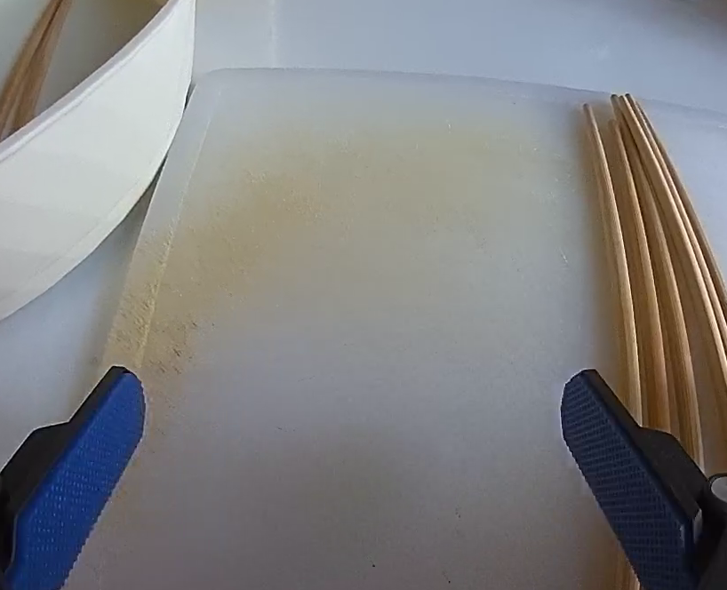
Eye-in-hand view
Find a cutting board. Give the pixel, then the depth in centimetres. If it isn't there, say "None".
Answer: (399, 251), 18.7 cm
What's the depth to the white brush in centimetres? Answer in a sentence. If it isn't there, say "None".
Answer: None
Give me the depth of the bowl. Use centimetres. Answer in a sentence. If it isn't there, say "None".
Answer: The scene depth at the bowl is 14.6 cm.
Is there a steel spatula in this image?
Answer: no
